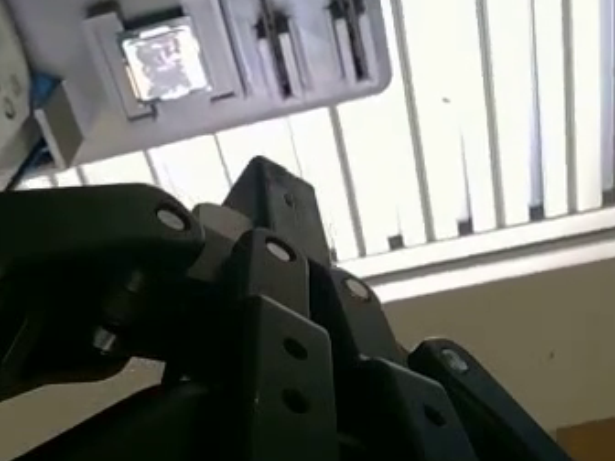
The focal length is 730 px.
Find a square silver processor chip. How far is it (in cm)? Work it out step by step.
Position in the image: (165, 66)
Edges: (154, 26), (174, 99)
Size in the image = √((174 − 154)² + (99 − 26)²) = 76 px
Physical size ≈ 3.5 cm
Depth = focal length × physical size ÷ size in the image = 730 × 3.5 ÷ 76 = 33.6 cm
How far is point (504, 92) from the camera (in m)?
0.37
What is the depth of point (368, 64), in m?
0.33
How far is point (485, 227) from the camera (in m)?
0.41
